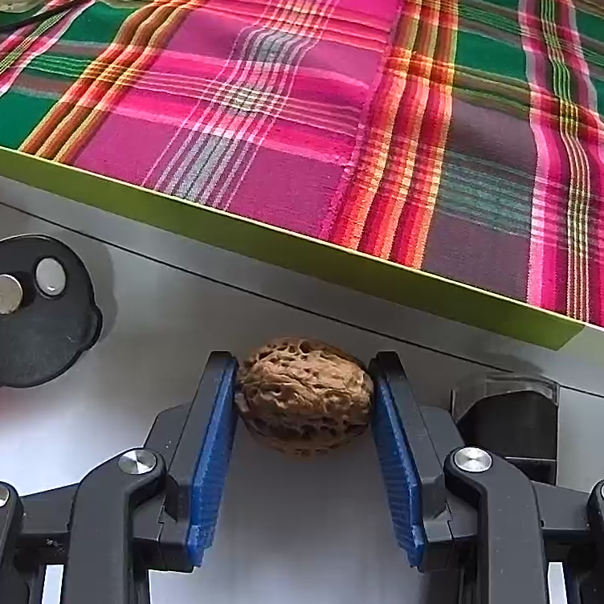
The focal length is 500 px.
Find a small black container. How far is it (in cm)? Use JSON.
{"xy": [512, 416], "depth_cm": 10.1}
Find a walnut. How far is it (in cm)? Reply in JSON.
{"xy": [304, 406], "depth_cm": 10.1}
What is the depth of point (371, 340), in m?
0.134
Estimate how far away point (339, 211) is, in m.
0.161
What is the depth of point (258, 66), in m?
0.199
